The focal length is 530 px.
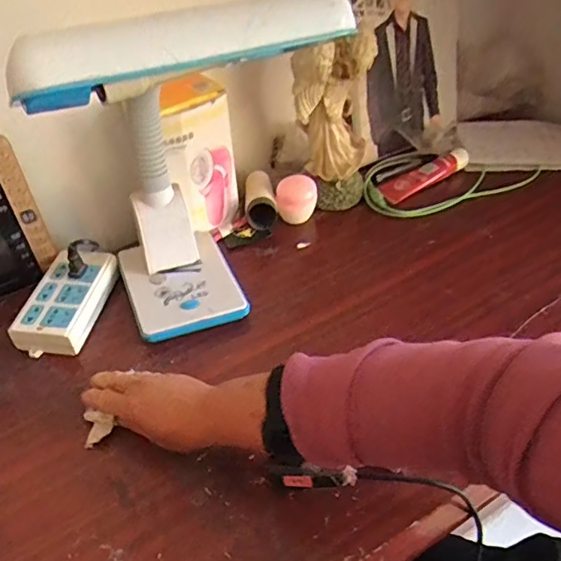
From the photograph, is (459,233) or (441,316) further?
(459,233)

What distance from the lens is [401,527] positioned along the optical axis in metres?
0.429

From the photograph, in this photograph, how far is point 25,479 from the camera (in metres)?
0.467

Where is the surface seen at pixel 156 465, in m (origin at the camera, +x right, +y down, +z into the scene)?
(-0.121, 0.178, 0.476)

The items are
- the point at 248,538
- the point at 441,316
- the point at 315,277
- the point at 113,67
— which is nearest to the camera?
the point at 113,67

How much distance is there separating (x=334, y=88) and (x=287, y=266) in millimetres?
221

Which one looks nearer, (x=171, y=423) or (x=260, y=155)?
(x=171, y=423)

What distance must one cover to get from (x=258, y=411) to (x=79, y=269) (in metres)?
0.359

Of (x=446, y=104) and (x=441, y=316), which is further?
(x=446, y=104)

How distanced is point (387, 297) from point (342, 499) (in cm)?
28.0

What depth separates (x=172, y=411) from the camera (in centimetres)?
45.0

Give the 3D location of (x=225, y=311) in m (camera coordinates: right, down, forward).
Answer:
(-0.066, 0.041, 0.613)

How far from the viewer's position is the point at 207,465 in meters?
0.475

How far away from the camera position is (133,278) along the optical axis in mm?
659

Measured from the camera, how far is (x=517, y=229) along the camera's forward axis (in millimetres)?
730

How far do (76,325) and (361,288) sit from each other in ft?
1.123

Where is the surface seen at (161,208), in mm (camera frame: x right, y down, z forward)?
(-143, -75, 648)

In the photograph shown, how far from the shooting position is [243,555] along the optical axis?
1.321 ft

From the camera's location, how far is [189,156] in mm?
684

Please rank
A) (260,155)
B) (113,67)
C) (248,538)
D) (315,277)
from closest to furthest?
(113,67) < (248,538) < (315,277) < (260,155)

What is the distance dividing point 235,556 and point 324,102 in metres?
0.570

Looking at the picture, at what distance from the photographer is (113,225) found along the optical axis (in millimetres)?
758

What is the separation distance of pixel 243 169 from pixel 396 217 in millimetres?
264
